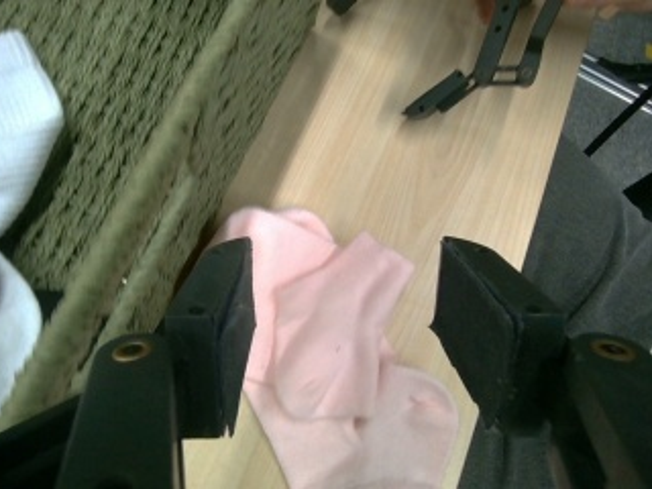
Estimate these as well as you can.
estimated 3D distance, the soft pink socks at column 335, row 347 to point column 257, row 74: 5.2 inches
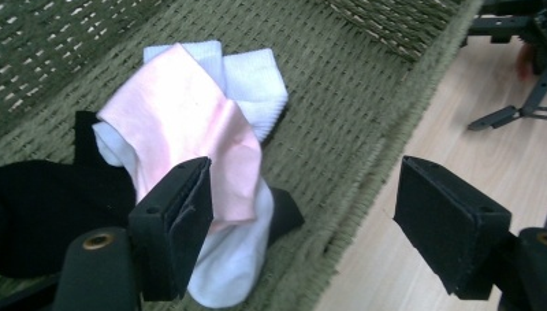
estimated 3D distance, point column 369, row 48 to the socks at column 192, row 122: 8.5 inches
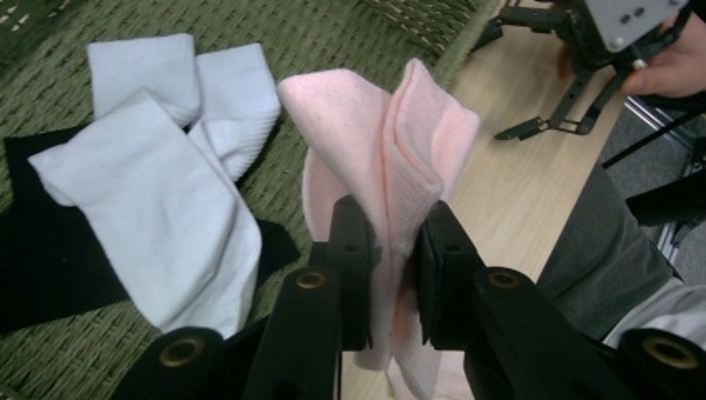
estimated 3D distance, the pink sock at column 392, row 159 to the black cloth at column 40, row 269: 9.7 inches
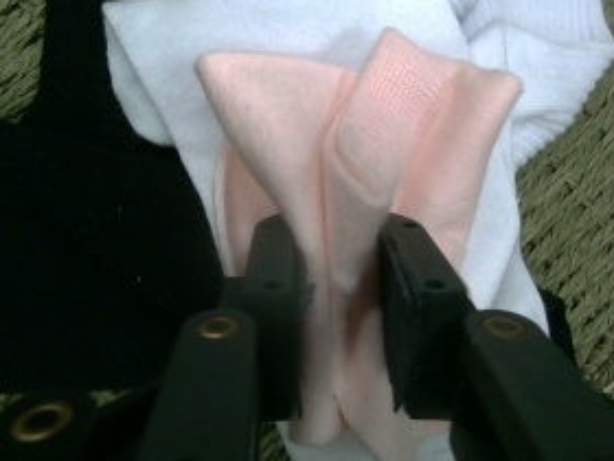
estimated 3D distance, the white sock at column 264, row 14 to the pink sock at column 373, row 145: 2.1 inches
